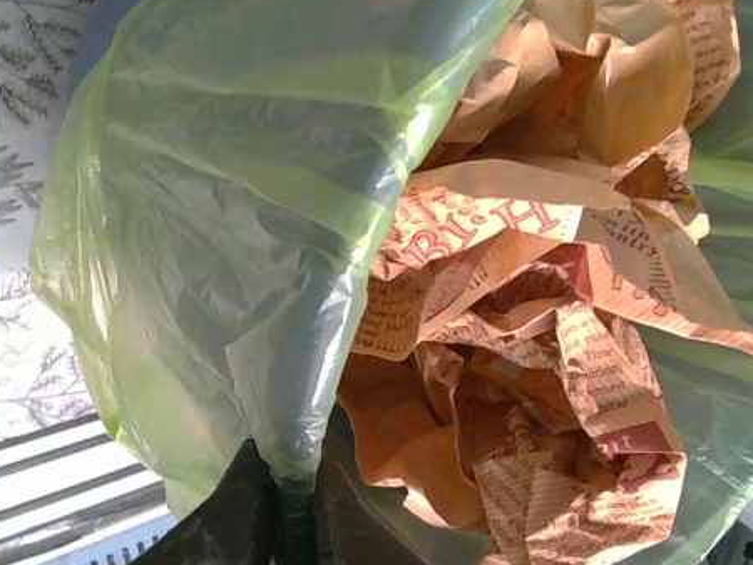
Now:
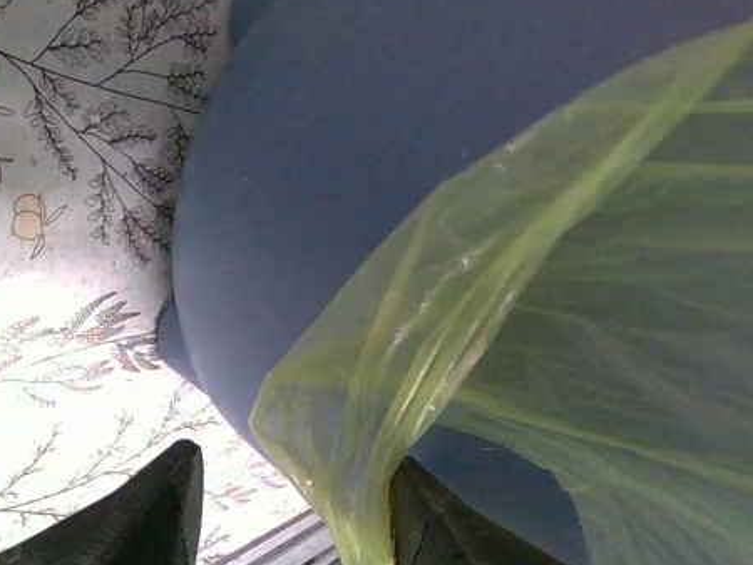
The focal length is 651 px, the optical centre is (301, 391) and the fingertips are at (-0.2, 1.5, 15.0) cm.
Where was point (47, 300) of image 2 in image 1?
out of view
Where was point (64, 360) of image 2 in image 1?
out of view
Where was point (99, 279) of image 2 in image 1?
out of view
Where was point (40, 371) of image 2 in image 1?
out of view
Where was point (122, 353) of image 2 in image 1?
[26, 194]
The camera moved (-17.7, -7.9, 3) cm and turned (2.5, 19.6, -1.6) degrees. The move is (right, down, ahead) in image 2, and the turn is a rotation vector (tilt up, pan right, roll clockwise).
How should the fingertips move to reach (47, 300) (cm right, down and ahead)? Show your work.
Same point in image 1: out of view, so can't triangulate
Depth ≈ 20.7 cm
Right of the camera = (x − centre x) × depth ÷ focal length = (47 − 301) × 20.7 ÷ 651 = -8.1 cm
Down from the camera = (y − centre y) × depth ÷ focal length = (300 − 391) × 20.7 ÷ 651 = -2.9 cm
From the fingertips = (right, down, depth) − fingertips = (-8.1, -2.9, 20.7) − (-0.2, 1.5, 15.0) = (-7.9, -4.4, 5.7) cm
If I closed now, would that point be between the fingertips? no
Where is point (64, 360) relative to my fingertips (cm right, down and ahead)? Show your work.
Same point in image 1: out of view, so can't triangulate
Depth ≈ 22.1 cm
Right of the camera = (x − centre x) × depth ÷ focal length = (64 − 301) × 22.1 ÷ 651 = -8.0 cm
Down from the camera = (y − centre y) × depth ÷ focal length = (360 − 391) × 22.1 ÷ 651 = -1.1 cm
From the fingertips = (right, down, depth) − fingertips = (-8.0, -1.1, 22.1) − (-0.2, 1.5, 15.0) = (-7.8, -2.6, 7.1) cm
If I closed now, would that point be between the fingertips? no
